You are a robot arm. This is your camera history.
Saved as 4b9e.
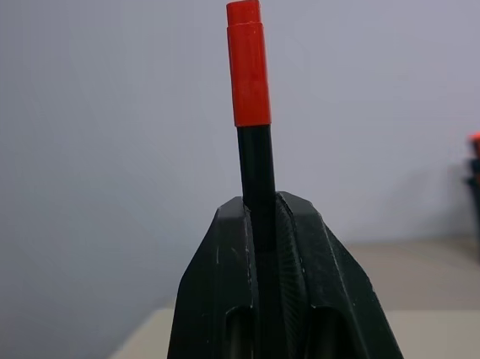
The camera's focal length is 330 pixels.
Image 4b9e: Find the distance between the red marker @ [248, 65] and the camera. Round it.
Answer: 0.09 m
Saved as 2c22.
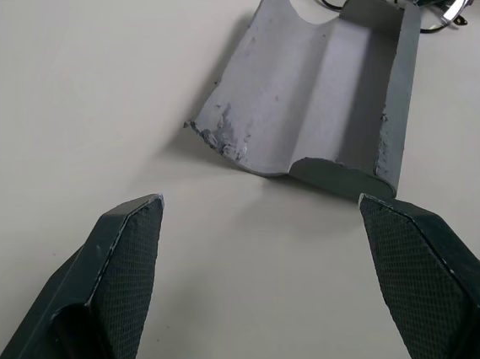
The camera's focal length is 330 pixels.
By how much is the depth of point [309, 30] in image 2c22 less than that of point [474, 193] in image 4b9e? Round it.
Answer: 0.16 m
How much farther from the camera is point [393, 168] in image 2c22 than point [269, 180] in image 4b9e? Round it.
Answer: 0.07 m
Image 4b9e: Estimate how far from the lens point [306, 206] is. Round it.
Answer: 0.08 m
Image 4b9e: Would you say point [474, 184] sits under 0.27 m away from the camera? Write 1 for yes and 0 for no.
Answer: 0
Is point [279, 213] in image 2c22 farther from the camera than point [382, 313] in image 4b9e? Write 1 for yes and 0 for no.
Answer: 1
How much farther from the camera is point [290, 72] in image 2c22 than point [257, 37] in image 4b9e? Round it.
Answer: 0.15 m
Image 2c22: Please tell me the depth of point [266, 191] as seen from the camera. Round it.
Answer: 0.19 m
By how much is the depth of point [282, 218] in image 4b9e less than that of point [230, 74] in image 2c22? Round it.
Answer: 0.13 m
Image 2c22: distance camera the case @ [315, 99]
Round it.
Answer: 0.22 m
